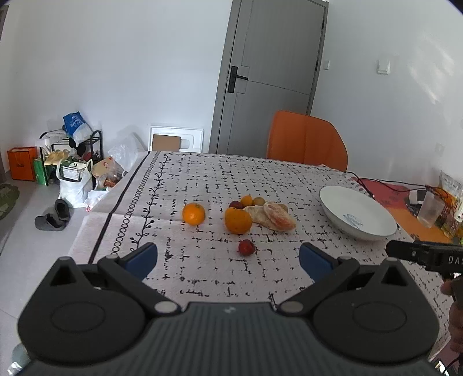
Query: Looking at the peeled citrus near 193,214, how wide is it? Answer in cm.
Result: 3.7 centimetres
Query: From the small red fruit near 246,248, how far is the rack near 97,136? Answer in cm.
Result: 188.2 centimetres
Query: Which is nearer to us in this shot, the small red fruit near 246,248 or the white plate near 351,210?
Result: the small red fruit
Query: Tell me: the rack or the peeled citrus near 193,214, which is nearer the camera?
Result: the peeled citrus
Query: In the actual world, the white plate near 351,210 is how far from the peeled citrus near 193,214? Answer in cm.
Result: 37.9 centimetres
